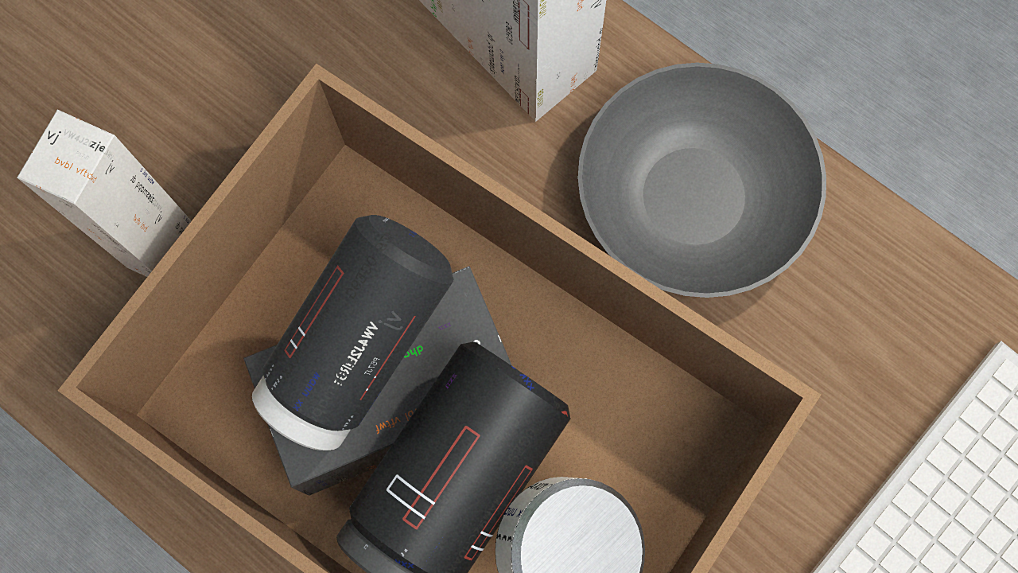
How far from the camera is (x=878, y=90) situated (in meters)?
1.820

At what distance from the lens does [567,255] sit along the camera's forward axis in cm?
77.3

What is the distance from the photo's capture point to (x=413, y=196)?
0.878 m

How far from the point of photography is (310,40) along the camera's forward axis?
35.96 inches

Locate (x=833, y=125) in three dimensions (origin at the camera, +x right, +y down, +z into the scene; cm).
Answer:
(48.7, -24.2, 180.7)

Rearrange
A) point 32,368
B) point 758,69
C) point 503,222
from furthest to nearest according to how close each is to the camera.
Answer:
point 758,69, point 32,368, point 503,222

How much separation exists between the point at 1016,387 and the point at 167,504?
0.590 meters

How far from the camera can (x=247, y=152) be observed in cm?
76.4

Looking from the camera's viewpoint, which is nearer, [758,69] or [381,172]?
[381,172]

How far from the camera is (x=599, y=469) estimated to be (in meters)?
0.827

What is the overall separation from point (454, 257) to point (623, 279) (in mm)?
169

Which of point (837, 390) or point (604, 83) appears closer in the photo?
point (837, 390)

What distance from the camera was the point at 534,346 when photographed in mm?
849

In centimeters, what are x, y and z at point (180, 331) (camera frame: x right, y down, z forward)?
(-22.4, 3.1, 82.2)

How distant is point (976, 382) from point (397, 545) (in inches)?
16.49

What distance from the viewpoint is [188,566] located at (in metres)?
0.818

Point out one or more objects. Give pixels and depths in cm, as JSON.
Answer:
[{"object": "bowl", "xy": [702, 179], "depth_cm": 87.7}, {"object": "box", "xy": [104, 192], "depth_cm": 70.5}]

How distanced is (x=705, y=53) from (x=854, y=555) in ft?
3.848
